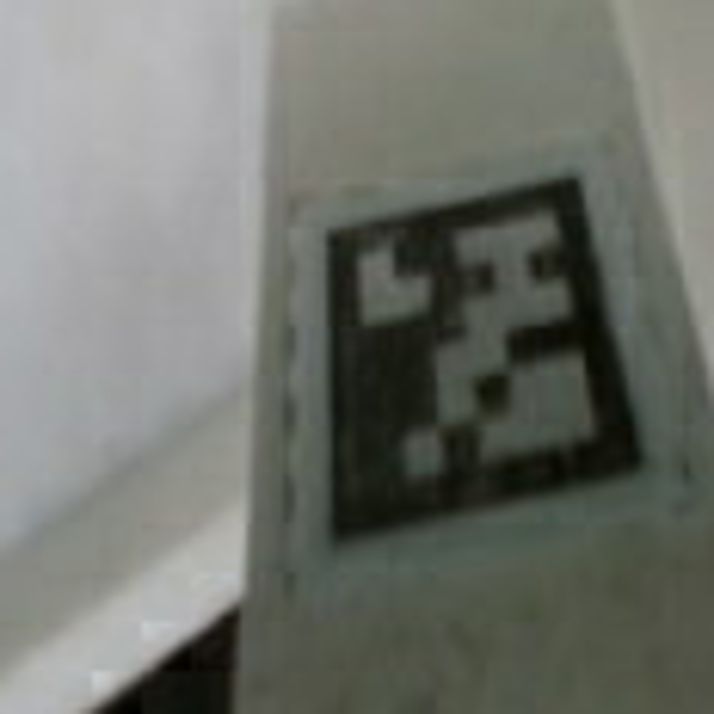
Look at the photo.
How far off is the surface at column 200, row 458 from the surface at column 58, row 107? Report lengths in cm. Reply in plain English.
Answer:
That's roughly 3.3 centimetres.
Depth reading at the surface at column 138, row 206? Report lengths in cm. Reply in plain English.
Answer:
13.8 centimetres.
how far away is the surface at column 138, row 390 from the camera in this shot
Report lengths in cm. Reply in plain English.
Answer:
14.2 centimetres or so.
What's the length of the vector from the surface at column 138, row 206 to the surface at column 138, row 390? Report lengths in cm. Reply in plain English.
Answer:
It comes to 1.5 centimetres.
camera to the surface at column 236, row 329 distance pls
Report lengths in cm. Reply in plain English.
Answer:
It's roughly 14.2 centimetres from the lens.
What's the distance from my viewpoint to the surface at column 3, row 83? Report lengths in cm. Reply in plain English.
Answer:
Roughly 13.4 centimetres from the viewpoint.
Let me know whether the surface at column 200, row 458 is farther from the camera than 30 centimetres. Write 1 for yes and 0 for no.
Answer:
0
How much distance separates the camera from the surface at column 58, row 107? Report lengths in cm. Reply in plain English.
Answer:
Maybe 13.5 centimetres.
